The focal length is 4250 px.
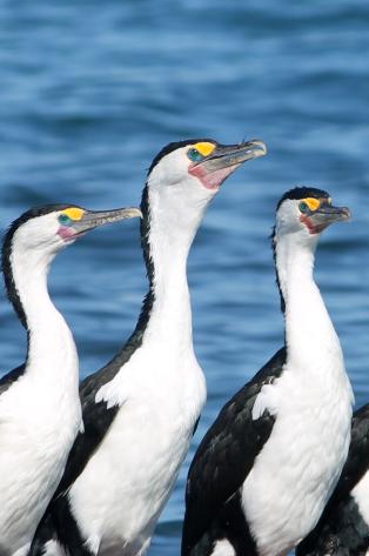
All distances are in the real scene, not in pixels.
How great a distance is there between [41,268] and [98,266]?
21782mm

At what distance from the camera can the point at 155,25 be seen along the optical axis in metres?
57.7

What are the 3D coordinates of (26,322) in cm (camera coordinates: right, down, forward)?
(-66, 19, 1787)

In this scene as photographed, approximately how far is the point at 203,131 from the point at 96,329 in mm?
12845

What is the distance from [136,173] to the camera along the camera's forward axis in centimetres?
4499

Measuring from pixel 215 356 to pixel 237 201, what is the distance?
11112 millimetres

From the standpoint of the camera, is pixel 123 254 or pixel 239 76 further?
pixel 239 76

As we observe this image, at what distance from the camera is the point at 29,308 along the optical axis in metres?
18.0

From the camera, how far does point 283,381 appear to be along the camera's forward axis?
18.6 metres

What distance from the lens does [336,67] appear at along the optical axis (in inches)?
2151

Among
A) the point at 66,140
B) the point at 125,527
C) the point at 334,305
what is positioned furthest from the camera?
the point at 66,140

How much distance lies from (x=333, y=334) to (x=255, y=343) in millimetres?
14912

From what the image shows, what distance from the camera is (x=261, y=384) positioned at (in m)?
18.7

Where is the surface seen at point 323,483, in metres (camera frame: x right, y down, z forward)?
(0.61, 0.90, 18.56)

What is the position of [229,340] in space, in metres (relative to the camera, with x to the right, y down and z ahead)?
(0.36, 0.50, 33.88)

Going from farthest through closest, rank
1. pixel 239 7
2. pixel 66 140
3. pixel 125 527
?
pixel 239 7 → pixel 66 140 → pixel 125 527

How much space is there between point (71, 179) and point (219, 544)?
26.3m

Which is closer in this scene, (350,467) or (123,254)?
(350,467)

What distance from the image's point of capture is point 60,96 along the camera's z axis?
169ft

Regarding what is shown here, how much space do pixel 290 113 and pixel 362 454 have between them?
3135 centimetres

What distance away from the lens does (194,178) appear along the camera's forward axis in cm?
1934

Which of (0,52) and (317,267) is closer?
(317,267)

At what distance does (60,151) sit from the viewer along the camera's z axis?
4754cm
